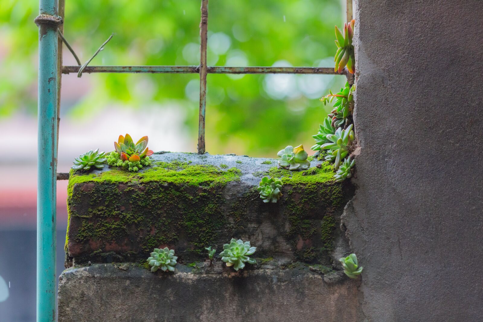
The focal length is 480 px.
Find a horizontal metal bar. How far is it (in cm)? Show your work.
Position in the image: (197, 70)
Opposite edges: (62, 70), (346, 70)
Apparent size = 346 - 62 = 284 px
True size ≈ 25.1 cm
Distance from the camera = focal length * true size / apparent size = 480 * 25.1 / 284 = 42.4 cm
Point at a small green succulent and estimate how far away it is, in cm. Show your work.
Position in the image: (339, 144)
Opposite edges: (334, 165), (351, 124)
Apparent size = sqrt((351 - 334)^2 + (165 - 124)^2) = 44 px
True size ≈ 3.5 cm
Distance from the camera = focal length * true size / apparent size = 480 * 3.5 / 44 = 38.2 cm
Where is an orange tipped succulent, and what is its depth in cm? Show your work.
Position in the image: (345, 48)
Opposite edges: (341, 72), (346, 23)
Apparent size = sqrt((346 - 341)^2 + (72 - 23)^2) = 49 px
True size ≈ 3.9 cm
Distance from the camera = focal length * true size / apparent size = 480 * 3.9 / 49 = 38.2 cm
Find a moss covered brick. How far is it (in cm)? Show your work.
Position in the image: (199, 210)
Opposite edges: (69, 212), (342, 205)
Apparent size = sqrt((342 - 69)^2 + (212 - 205)^2) = 273 px
True size ≈ 20.7 cm
Distance from the camera = focal length * true size / apparent size = 480 * 20.7 / 273 = 36.4 cm
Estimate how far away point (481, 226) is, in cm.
35.0
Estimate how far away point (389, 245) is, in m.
0.355
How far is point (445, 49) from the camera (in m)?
0.364
